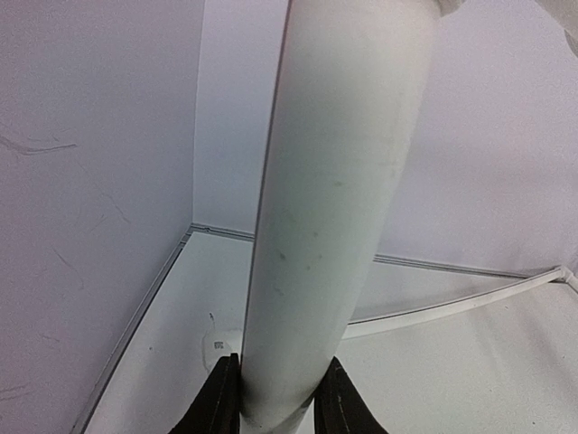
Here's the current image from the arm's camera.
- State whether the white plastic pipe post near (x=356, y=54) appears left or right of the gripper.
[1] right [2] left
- [1]
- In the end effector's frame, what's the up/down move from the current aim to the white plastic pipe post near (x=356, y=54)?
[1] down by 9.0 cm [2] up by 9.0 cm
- [2]
